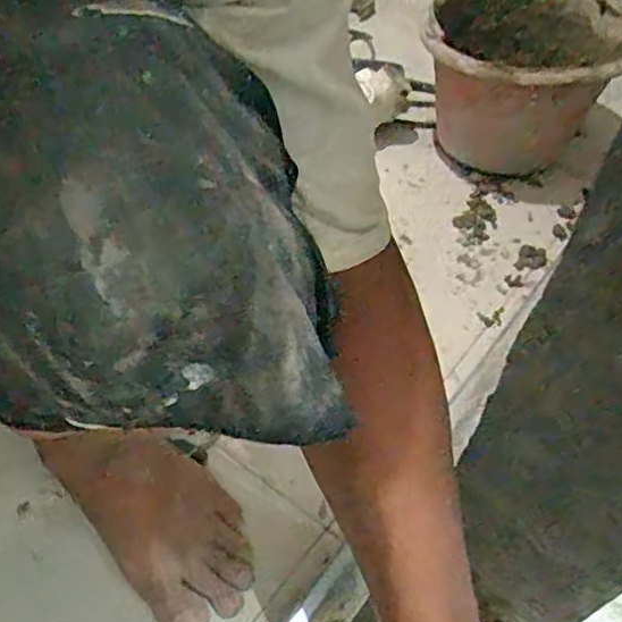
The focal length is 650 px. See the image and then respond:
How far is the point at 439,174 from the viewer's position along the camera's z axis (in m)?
0.85

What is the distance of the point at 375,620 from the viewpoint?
471 millimetres

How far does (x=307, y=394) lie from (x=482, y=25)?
863 mm

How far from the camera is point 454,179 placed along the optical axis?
84.9 centimetres

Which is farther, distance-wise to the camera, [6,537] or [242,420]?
[6,537]

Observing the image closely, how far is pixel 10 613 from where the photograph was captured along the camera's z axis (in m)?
0.52

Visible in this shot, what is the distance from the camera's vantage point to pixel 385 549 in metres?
0.34

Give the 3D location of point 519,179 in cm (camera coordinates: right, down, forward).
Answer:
(26.5, -16.6, 86.6)

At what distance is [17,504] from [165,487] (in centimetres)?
14.4

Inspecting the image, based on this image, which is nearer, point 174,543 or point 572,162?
point 174,543

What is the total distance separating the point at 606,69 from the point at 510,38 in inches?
6.27

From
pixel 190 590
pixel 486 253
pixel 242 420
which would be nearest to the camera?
pixel 242 420

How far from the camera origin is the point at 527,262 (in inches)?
30.18

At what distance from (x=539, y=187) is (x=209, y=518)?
595 mm

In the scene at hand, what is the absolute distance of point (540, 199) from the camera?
0.86 m

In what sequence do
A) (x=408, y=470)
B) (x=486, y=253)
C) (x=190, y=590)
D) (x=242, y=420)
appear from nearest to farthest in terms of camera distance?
(x=242, y=420) → (x=408, y=470) → (x=190, y=590) → (x=486, y=253)

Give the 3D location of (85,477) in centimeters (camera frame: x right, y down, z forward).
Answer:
(-18.7, 13.8, 52.7)

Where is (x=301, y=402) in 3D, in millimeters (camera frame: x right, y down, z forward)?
(-3, 26, 184)

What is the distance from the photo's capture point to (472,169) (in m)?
0.88

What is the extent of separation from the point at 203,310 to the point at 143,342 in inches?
0.73

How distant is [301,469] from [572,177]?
0.51 m

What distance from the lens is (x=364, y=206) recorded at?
1.093 feet

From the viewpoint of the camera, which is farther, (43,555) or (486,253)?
(486,253)
